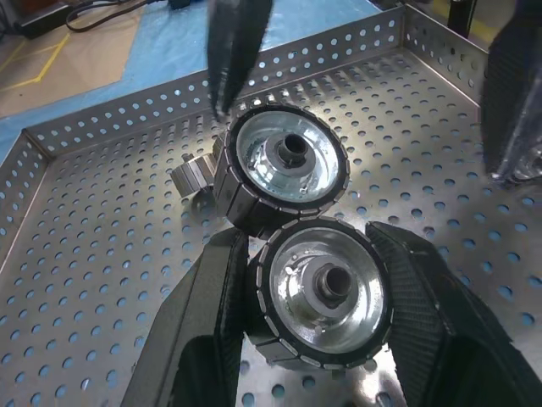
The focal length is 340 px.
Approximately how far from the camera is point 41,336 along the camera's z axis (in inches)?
7.92

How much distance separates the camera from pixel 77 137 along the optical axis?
1.085 ft

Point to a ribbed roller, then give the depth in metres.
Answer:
[321, 292], 0.078 metres

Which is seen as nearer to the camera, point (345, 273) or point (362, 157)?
point (345, 273)

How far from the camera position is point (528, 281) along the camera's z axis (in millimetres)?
157

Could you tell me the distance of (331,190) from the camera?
0.319 ft

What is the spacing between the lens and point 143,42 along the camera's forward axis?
52.5 centimetres

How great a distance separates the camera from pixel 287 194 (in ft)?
0.303

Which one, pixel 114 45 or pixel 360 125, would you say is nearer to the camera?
pixel 360 125

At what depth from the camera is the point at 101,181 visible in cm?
29.5

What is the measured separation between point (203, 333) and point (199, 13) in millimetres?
618

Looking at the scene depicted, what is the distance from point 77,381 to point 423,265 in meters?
0.189

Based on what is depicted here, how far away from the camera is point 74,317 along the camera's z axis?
205 millimetres

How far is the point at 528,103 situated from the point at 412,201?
4.97 inches

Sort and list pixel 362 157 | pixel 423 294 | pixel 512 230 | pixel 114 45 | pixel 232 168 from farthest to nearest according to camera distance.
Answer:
pixel 114 45 → pixel 362 157 → pixel 512 230 → pixel 232 168 → pixel 423 294

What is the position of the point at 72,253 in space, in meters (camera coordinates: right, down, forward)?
(-0.146, 0.035, 0.242)

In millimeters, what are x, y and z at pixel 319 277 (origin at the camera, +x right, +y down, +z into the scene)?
(11, 17, 79)
